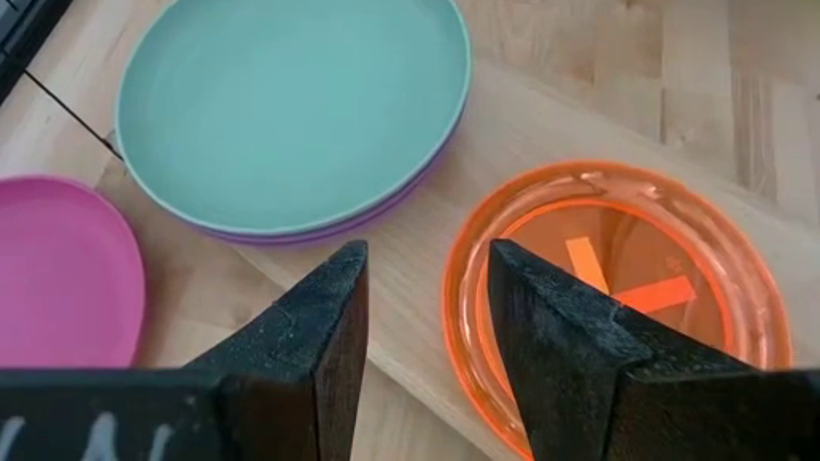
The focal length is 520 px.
Which way should you move, and how far in each direction, so you point directly at the orange plate @ (618, 271)? (Unit: centimetres) A rough figure will do. Spell it out.
right eleven centimetres, down eight centimetres
Still short of the purple plate @ (350, 226) after the jaws advance 23 centimetres straight ahead? Return a boolean.
false
What distance along the pointing axis separates the jaws from the orange plate @ (618, 271)? (Unit: centimetres) A rough figure will do. Spell it out.
thirteen centimetres
teleop check: sideways distance from claw to the purple plate @ (350, 226)? (Unit: centimetres) A rough figure will do. Spell it out.
left three centimetres
